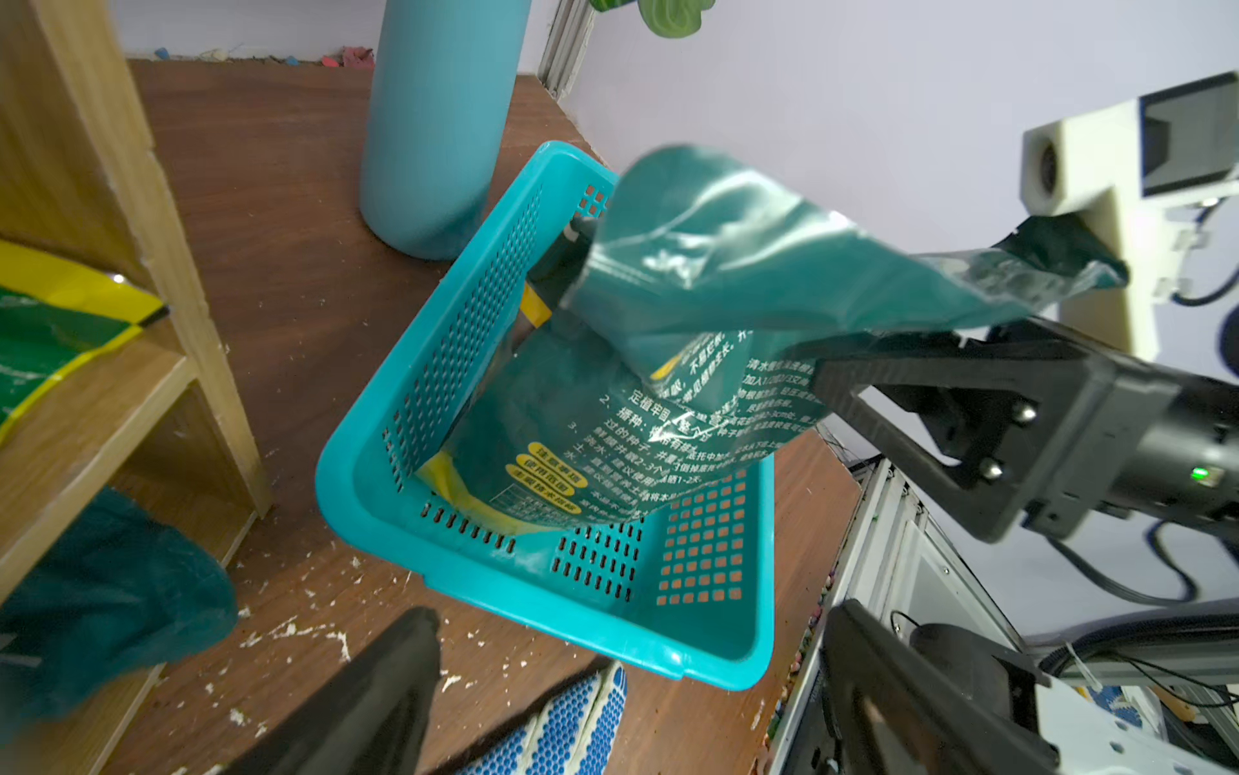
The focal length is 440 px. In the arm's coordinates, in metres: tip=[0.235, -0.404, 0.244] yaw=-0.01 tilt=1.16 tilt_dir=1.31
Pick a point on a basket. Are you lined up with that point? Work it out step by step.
Basket: pixel (655, 590)
Where the gripper would land, going straight down: (432, 684)
Error right in the picture ≈ 0.138 m
Error up in the picture ≈ 0.056 m
Picture right, in the arm's axes = (cos(yaw), sin(yaw)) = (cos(-0.01), sin(-0.01)) = (1.000, -0.010)
Picture up, in the arm's axes = (-sin(yaw), cos(yaw)) = (0.010, 1.000)
Move = error right × picture right + error up × picture up = 0.138 × (1.000, -0.010) + 0.056 × (0.010, 1.000) = (0.139, 0.055) m
Goal = tip + move = (0.235, -0.404) + (0.139, 0.055) = (0.374, -0.349) m
Distance to move = √(0.139² + 0.055²) = 0.149 m
Lined up (within 0.02 m)? 0.149 ≥ 0.02, so no
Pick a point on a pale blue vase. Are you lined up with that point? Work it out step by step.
Pale blue vase: pixel (449, 44)
Where the gripper would land, going straight down: (432, 684)
Error right in the picture ≈ -0.094 m (measured in the arm's xy plane; from this camera angle, the point appears right of the landing spot)
Error up in the picture ≈ 0.297 m
Picture right, in the arm's axes = (cos(yaw), sin(yaw)) = (cos(-0.01), sin(-0.01)) = (1.000, -0.010)
Picture up, in the arm's axes = (-sin(yaw), cos(yaw)) = (0.010, 1.000)
Move = error right × picture right + error up × picture up = -0.094 × (1.000, -0.010) + 0.297 × (0.010, 1.000) = (-0.091, 0.298) m
Goal = tip + move = (0.235, -0.404) + (-0.091, 0.298) = (0.144, -0.106) m
Distance to move = √((-0.091)² + 0.298²) = 0.312 m
Lined up (within 0.02 m)? 0.312 ≥ 0.02, so no
